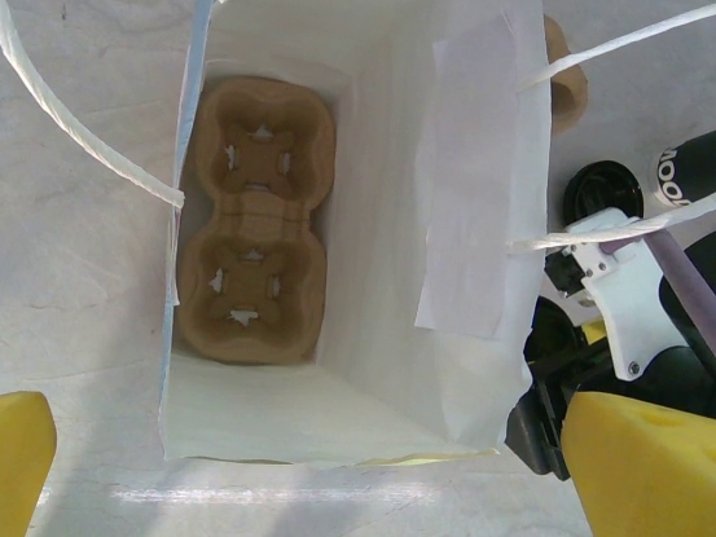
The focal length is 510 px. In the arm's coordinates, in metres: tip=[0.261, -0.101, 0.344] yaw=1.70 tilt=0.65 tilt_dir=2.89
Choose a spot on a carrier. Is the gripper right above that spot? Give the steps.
Carrier: at (254, 220)
Spot straight below the gripper: (200, 331)
Gap right in the picture ≈ 0.038 m
Gap up in the picture ≈ 0.080 m
Picture right, in the arm's axes = (cos(yaw), sin(yaw)) = (cos(1.70), sin(1.70)) = (-0.129, 0.992)
Picture up, in the arm's axes = (-sin(yaw), cos(yaw)) = (-0.992, -0.129)
Move = gap right × picture right + gap up × picture up = 0.038 × (-0.129, 0.992) + 0.080 × (-0.992, -0.129) = (-0.084, 0.027) m
Goal = tip + move = (0.261, -0.101) + (-0.084, 0.027) = (0.177, -0.074) m
Length of the move = √((-0.084)² + 0.027²) = 0.088 m
Lined up (within 0.02 m)? 0.088 ≥ 0.02, so no
